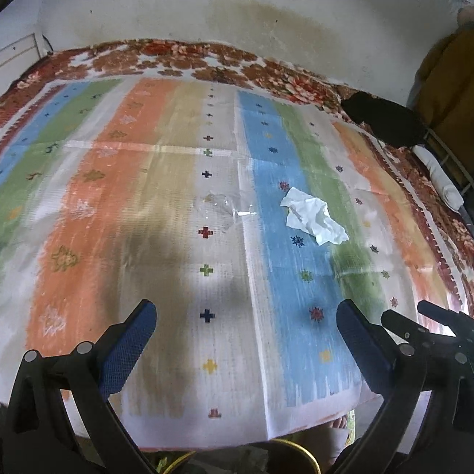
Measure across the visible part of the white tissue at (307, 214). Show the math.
True span ≈ 13.2 cm
Edges: (282, 199), (348, 239)
Span in pixels = √((348 − 282)² + (239 − 199)²) = 77 px
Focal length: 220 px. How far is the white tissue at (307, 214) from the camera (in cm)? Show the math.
Depth = focal length × true span / span in pixels = 220 × 13.2 / 77 = 37.7 cm
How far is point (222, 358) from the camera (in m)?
0.21
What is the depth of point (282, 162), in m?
0.44
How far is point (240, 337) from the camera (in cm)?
23.4
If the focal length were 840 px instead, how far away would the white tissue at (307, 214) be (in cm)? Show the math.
Depth = focal length × true span / span in pixels = 840 × 13.2 / 77 = 144.0 cm
